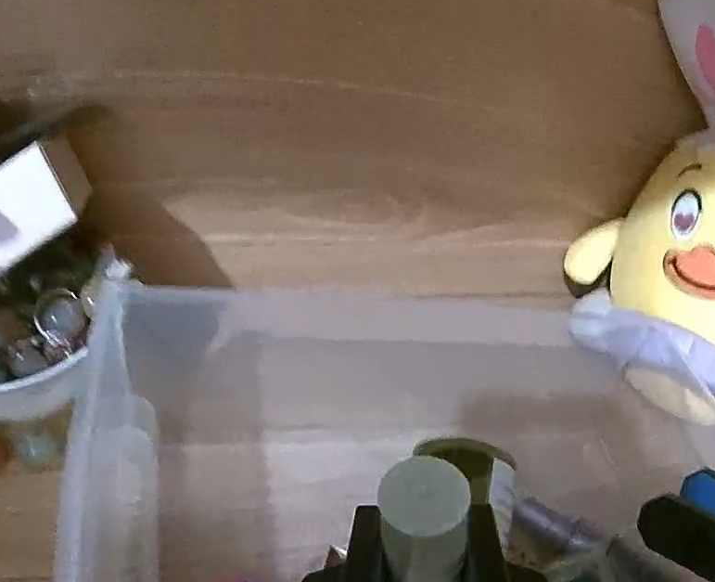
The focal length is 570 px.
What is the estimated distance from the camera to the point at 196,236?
0.293m

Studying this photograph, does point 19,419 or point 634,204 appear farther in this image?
point 634,204

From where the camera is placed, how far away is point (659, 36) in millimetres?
289

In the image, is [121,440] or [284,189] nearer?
[121,440]

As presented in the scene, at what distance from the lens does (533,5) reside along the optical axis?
10.40 inches

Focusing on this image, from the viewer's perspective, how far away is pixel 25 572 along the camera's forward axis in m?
0.173

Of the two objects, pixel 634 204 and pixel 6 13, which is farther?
pixel 634 204

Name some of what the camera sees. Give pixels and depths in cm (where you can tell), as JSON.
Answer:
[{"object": "clear bin", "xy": [108, 448]}, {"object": "bowl", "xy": [2, 375], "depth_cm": 18.3}]

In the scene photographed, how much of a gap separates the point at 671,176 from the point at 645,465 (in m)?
0.172

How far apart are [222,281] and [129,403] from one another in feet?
0.359

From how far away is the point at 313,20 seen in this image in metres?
0.245

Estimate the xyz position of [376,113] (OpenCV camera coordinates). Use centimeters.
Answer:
(0.8, -9.1, 28.4)

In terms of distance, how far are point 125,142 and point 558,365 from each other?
0.236m

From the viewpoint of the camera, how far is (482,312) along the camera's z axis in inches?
9.14

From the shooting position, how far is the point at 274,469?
0.237 m

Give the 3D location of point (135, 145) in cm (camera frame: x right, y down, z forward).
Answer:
(-10.6, -7.2, 25.3)

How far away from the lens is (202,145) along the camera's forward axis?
26.6cm

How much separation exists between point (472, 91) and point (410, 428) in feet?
0.587
